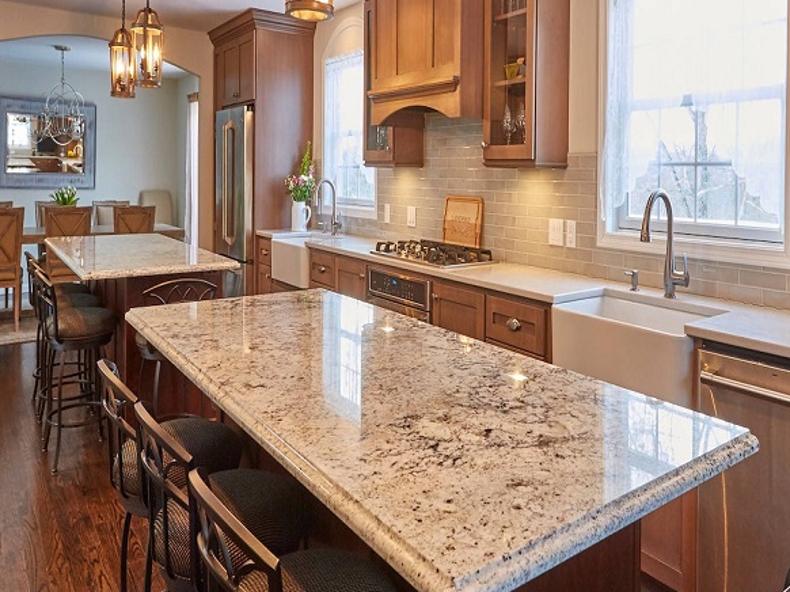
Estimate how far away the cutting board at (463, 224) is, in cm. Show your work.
Opposite edges: (463, 194), (463, 246)
True size ≈ 29.2 cm
Size in pixels = 246 - 194 = 52 px
Focal length ≈ 760 px
Depth = focal length × true size / size in pixels = 760 × 29.2 / 52 = 426.8 cm
